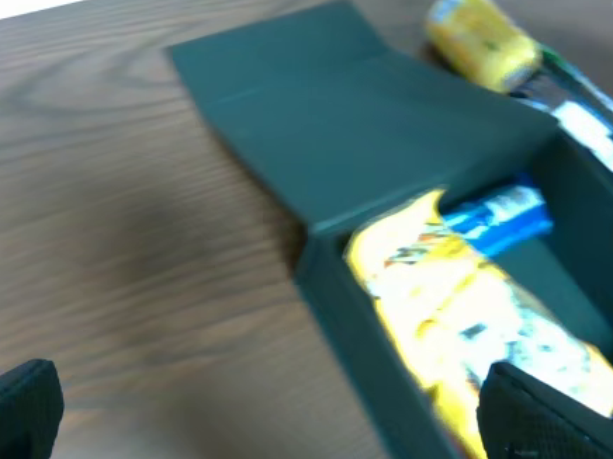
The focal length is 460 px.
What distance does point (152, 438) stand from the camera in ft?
0.873

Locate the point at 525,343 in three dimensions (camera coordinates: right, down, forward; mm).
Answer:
(115, 60, 253)

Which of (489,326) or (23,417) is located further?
(489,326)

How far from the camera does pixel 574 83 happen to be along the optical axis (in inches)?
17.62

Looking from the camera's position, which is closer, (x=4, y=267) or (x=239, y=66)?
(x=4, y=267)

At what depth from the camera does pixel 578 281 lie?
36.1 centimetres

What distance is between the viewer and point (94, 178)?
33.3 cm

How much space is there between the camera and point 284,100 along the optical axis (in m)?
0.379

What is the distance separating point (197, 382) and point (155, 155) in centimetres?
17.8

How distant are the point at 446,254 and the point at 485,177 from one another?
0.273 ft

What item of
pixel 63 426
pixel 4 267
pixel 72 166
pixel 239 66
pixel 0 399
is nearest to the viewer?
pixel 0 399

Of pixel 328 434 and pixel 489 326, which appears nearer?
pixel 489 326

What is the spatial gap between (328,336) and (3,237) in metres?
0.235

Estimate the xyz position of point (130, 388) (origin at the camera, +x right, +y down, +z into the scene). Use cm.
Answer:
(-11.0, 9.9, 27.5)

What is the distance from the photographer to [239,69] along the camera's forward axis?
409mm

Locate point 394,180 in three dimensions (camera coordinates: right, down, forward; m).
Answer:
(0.053, -0.030, 0.288)

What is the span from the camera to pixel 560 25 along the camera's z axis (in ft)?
1.717

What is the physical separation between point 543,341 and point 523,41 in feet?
0.922

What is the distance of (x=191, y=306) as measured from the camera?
1.003 ft

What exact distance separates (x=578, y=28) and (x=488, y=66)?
0.198 m

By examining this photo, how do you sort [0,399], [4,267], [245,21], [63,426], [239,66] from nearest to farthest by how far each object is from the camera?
[0,399] → [63,426] → [4,267] → [239,66] → [245,21]

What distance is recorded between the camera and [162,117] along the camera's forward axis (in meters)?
0.370

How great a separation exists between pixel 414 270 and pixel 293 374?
105mm
